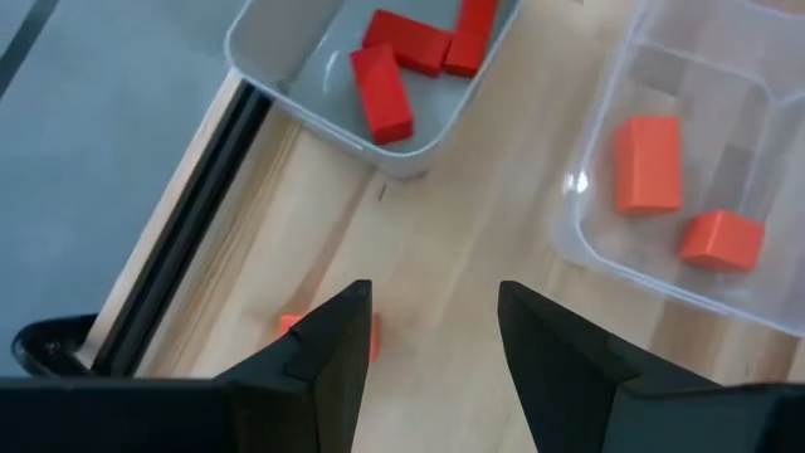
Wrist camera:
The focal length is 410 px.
Would it be false to say the orange-red block at (722, 240) is to the left of the red block at (381, 88) from the camera's view?
Yes

Sweeping the orange-red block at (722, 240) farther from the red block at (381, 88): fingers go on which side of the orange-red block at (722, 240), right or left, in the camera view?
Left

